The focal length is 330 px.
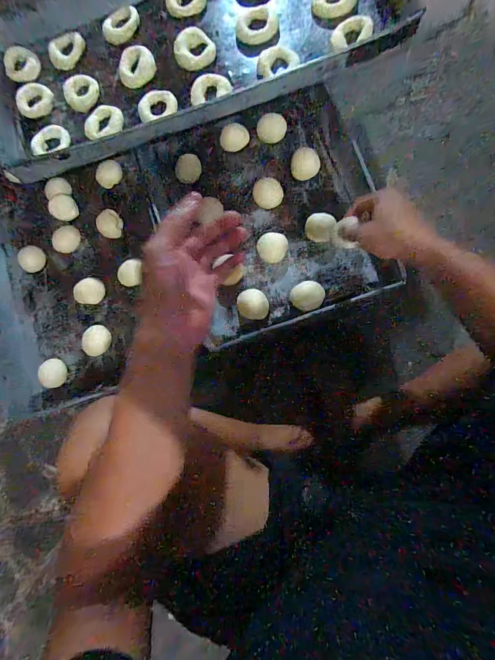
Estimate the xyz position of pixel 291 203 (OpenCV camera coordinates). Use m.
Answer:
(0.088, -0.255, 0.661)

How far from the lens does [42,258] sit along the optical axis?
72.4 cm

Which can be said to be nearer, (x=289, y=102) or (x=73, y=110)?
(x=289, y=102)

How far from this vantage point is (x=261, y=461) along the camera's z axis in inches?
16.02

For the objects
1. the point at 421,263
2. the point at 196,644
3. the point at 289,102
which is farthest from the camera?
the point at 289,102

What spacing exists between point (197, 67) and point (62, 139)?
12.25 inches

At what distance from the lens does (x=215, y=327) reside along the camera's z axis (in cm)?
63.0

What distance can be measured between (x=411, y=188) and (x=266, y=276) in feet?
0.960

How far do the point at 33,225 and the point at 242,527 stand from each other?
28.92 inches

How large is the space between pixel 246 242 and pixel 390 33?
427 millimetres

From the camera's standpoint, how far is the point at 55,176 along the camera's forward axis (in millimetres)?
697

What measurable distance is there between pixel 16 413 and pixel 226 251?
520mm

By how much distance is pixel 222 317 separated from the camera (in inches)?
24.85

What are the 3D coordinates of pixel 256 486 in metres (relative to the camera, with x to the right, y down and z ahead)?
(0.011, 0.181, 0.381)

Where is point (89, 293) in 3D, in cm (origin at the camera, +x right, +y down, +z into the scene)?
(-32.1, -7.5, 66.6)

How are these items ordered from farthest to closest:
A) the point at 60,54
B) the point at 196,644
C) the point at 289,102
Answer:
the point at 60,54, the point at 289,102, the point at 196,644

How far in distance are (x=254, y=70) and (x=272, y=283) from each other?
413mm

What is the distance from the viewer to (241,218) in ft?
2.215

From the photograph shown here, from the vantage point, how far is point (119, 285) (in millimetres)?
694

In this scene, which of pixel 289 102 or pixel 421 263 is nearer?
pixel 421 263

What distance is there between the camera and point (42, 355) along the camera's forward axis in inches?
26.66

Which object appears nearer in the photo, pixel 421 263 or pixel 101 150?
pixel 421 263

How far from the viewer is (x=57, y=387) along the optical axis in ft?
2.153
